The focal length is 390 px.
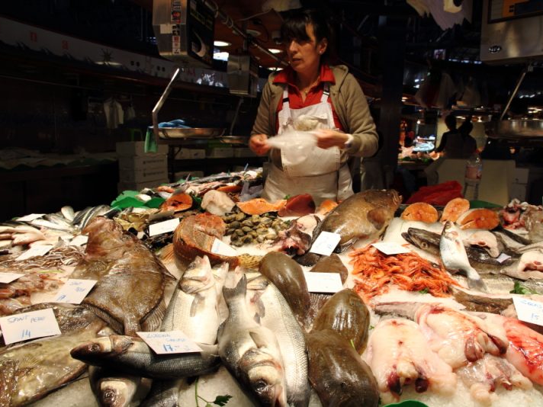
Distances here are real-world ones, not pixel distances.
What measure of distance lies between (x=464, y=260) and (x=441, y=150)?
702 centimetres

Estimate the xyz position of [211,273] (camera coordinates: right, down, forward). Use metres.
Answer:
(-0.28, 0.32, 1.79)

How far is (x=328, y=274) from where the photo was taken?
6.42ft

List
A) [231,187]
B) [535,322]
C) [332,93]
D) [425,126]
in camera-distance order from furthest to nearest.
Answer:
[425,126] → [231,187] → [332,93] → [535,322]

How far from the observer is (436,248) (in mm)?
2403

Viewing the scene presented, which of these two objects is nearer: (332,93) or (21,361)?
(21,361)

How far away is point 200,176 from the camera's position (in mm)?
8532

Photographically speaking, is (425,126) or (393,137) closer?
(393,137)

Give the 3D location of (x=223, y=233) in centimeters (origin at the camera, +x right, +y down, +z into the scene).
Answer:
(-31, 20, 257)

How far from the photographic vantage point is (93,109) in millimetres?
7882

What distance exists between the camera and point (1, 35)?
5.69 meters

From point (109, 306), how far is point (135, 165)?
5954 mm

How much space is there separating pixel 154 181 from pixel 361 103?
5313 millimetres

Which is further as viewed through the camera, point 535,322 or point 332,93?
point 332,93

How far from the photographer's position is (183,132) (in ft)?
10.6

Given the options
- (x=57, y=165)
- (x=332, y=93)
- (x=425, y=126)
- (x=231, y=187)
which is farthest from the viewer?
(x=425, y=126)

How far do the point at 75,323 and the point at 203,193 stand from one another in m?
2.41

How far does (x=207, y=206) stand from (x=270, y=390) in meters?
2.23

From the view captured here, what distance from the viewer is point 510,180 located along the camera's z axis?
5366 millimetres

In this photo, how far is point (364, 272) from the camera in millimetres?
2106

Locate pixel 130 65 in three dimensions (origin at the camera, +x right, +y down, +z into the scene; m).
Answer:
(-2.87, -2.82, 7.97)

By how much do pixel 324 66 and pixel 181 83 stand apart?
566 centimetres

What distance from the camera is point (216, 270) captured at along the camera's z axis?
1886 millimetres
